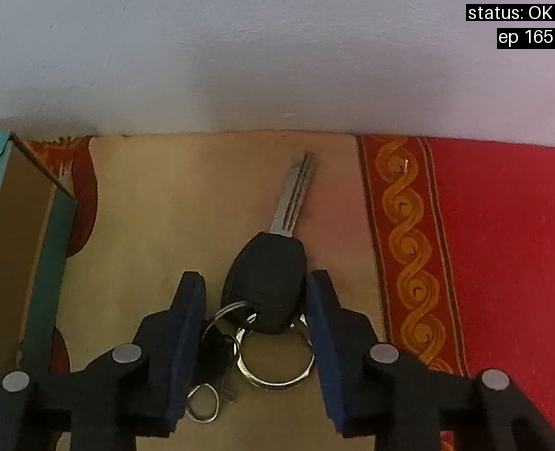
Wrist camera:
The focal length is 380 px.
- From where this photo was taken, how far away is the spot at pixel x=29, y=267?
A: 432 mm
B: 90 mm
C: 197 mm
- B
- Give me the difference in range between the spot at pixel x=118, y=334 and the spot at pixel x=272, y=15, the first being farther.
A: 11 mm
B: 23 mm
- B
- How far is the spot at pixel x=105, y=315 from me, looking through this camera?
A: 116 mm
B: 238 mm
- A
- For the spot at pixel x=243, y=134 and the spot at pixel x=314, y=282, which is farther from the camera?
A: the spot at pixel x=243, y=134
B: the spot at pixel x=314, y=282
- A
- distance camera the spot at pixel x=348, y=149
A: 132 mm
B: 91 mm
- A
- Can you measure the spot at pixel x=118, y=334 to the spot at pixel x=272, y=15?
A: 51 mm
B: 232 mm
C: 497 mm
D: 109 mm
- D
